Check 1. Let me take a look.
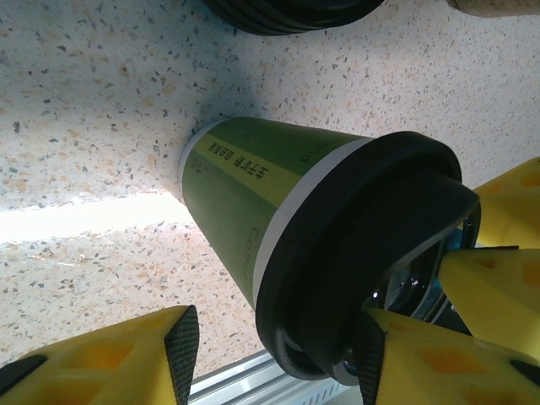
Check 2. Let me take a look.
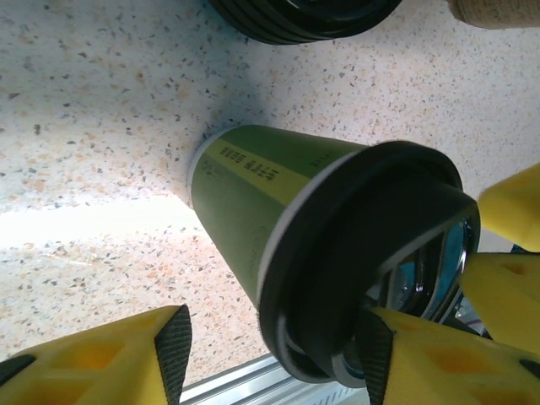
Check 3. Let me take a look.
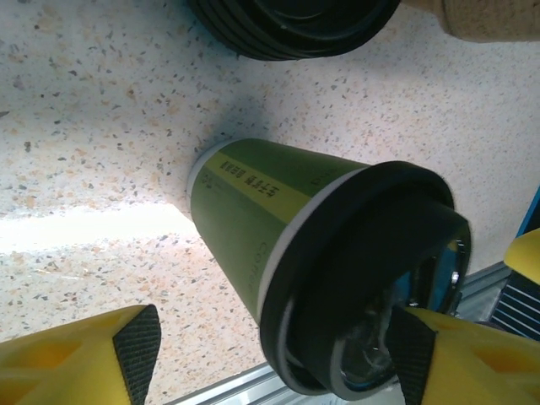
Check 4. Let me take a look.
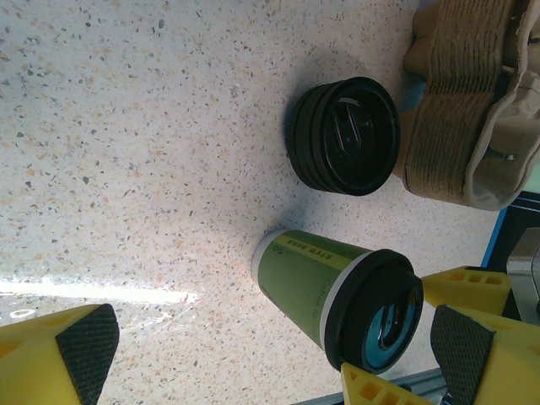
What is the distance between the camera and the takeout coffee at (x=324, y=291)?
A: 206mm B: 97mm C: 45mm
A: 206mm
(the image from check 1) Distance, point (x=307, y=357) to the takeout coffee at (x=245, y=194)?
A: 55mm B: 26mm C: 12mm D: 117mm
A: 55mm
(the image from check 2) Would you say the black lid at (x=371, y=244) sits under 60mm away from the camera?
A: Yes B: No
B: No
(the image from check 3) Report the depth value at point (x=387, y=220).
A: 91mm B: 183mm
A: 91mm
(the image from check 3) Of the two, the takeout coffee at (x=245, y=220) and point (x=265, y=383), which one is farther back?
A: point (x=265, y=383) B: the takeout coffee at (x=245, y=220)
A: point (x=265, y=383)
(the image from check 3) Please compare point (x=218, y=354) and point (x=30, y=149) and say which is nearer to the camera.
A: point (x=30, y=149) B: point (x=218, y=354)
A: point (x=30, y=149)
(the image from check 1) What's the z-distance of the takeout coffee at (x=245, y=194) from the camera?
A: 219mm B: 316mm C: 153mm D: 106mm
D: 106mm
